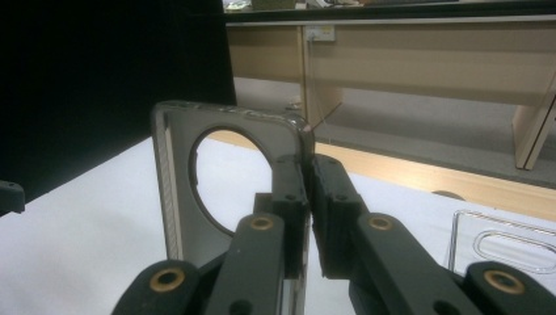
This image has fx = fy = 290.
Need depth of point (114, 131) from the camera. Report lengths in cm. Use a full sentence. Point (114, 131) has a depth from the camera of 112.9 cm.
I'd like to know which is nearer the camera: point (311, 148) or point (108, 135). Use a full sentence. Of point (311, 148) and point (108, 135), nearest the camera position is point (311, 148).
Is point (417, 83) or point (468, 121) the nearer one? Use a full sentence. Between point (417, 83) and point (468, 121), the one that comes first in depth is point (417, 83).
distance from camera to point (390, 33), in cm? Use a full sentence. From the lens, point (390, 33) is about 141.4 cm away.
